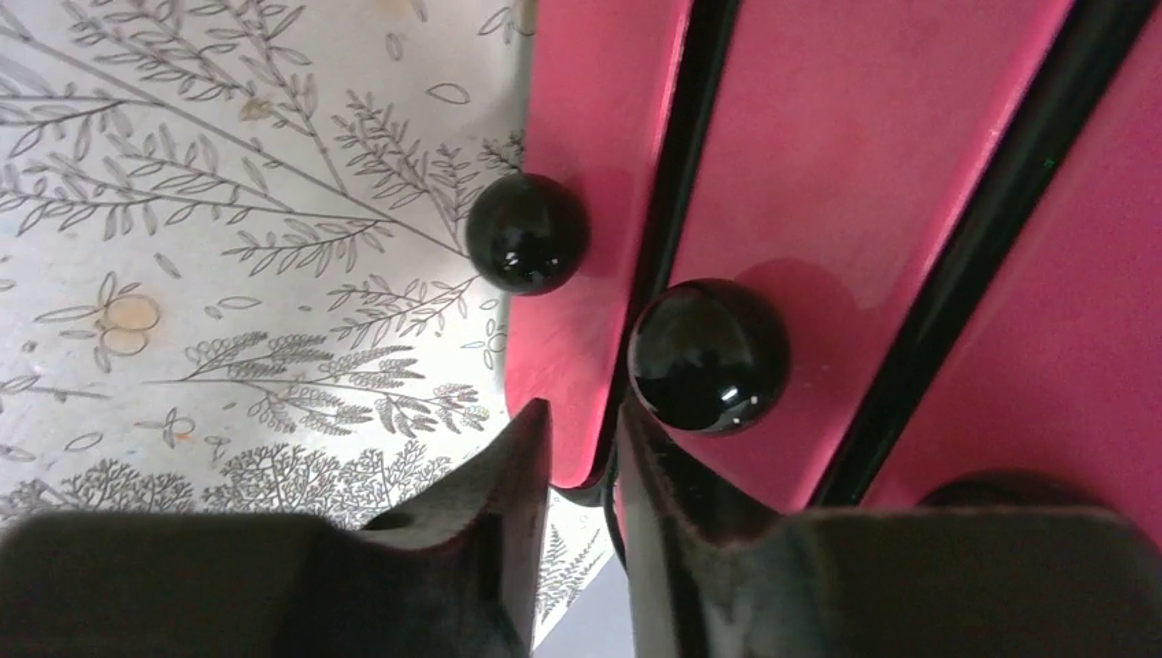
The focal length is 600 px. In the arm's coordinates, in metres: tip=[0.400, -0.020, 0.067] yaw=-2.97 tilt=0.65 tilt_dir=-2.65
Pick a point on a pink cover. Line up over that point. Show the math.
Pink cover: at (850, 165)
Going straight down, the gripper lands at: (466, 289)
Offset right in the image ≈ 0.028 m
Offset up in the image ≈ 0.069 m
Image right, in the arm's axes = (cos(yaw), sin(yaw)) = (cos(-2.97), sin(-2.97)) = (-0.985, -0.171)
Image up, in the arm's axes = (-sin(yaw), cos(yaw)) = (0.171, -0.985)
Move = offset right × image right + offset up × image up = 0.028 × (-0.985, -0.171) + 0.069 × (0.171, -0.985) = (-0.016, -0.073) m
New position = tip + move = (0.400, -0.020) + (-0.016, -0.073) = (0.384, -0.093) m
Length of the move = √((-0.016)² + (-0.073)²) = 0.075 m
Lined up before the move (within 0.02 m)? 0.075 ≥ 0.02, so no
